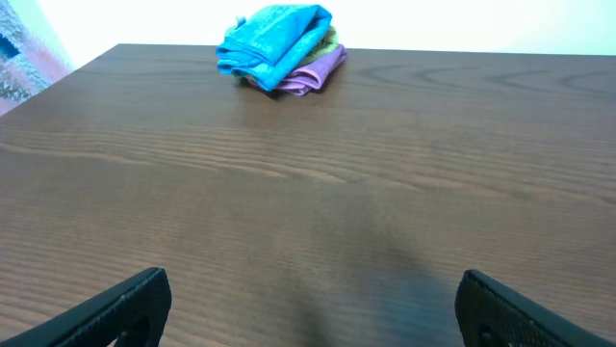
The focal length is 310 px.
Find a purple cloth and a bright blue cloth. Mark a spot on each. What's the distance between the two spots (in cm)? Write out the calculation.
Purple cloth: at (306, 77), depth ≈ 44.1 cm
Bright blue cloth: at (262, 51), depth ≈ 39.1 cm
Gap across the image ≈ 5.7 cm
Depth gap = 44.1 - 39.1 = 5.0 cm
Distance = √(gap across the image² + depth gap²) = √(5.7² + 5.0²) = 7.6 cm
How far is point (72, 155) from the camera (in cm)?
38.3
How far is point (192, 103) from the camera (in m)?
0.461
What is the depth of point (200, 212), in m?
0.306
